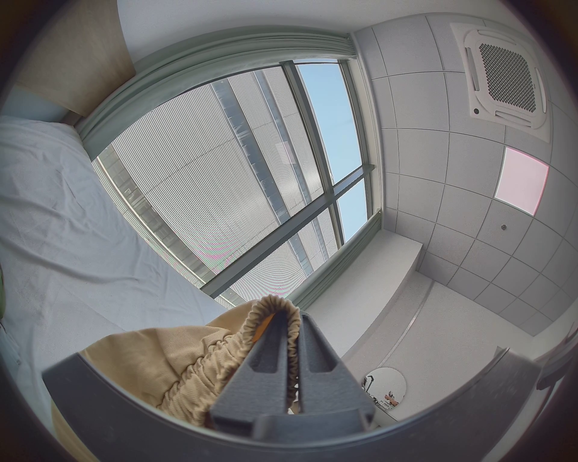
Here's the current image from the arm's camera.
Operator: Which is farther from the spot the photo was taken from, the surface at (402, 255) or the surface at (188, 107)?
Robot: surface at (402, 255)
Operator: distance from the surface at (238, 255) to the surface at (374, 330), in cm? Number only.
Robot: 233
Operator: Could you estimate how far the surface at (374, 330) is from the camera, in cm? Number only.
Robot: 200
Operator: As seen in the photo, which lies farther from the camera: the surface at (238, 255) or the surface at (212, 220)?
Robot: surface at (238, 255)
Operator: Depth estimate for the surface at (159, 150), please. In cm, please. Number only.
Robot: 76
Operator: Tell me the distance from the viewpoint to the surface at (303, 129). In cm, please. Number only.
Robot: 137
